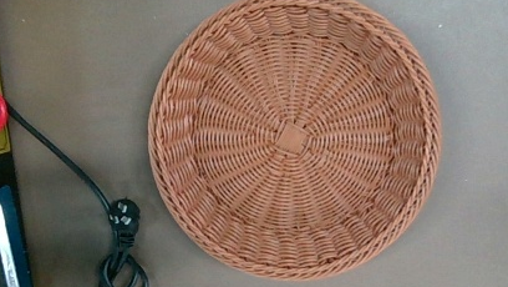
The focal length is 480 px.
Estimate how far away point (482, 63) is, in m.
0.51
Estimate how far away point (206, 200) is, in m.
0.54
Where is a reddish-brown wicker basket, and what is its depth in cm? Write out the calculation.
Position in the image: (296, 130)
Endpoints: (150, 134), (440, 134)
Size in the image = 440 − 150 = 290 px
Real size ≈ 28.9 cm
Distance = focal length × real size / size in the image = 480 × 28.9 / 290 = 47.8 cm
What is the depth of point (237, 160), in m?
0.53
